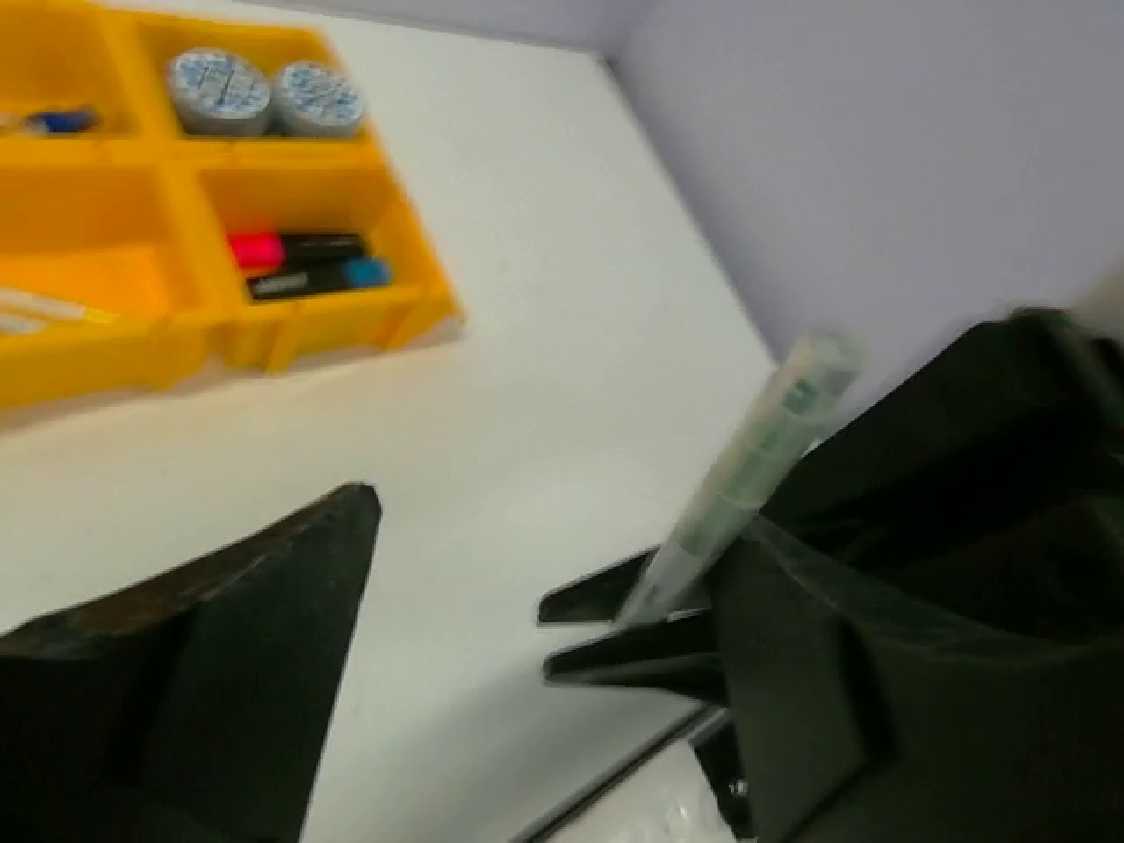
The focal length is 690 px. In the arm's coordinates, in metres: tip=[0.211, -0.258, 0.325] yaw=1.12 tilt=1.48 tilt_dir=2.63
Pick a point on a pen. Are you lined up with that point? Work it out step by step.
Pen: pixel (791, 413)
Going straight down, the gripper lands at: (254, 721)
Offset right in the image ≈ 0.002 m
Offset up in the image ≈ -0.015 m, after correcting for the viewing angle (in raw pixels, the point is above the landing spot)
Image right, in the arm's axes = (cos(yaw), sin(yaw)) = (cos(1.12), sin(1.12)) = (0.436, 0.900)
Image up, in the arm's axes = (-sin(yaw), cos(yaw)) = (-0.900, 0.436)
Move = offset right * image right + offset up * image up = 0.002 * (0.436, 0.900) + (-0.015) * (-0.900, 0.436) = (0.014, -0.005) m
Target = tip + move = (0.211, -0.258) + (0.014, -0.005) = (0.225, -0.263) m
Distance to move = sqrt(0.014^2 + (-0.005)^2) = 0.015 m
Lined up (within 0.02 m)? 0.015 < 0.02, so yes
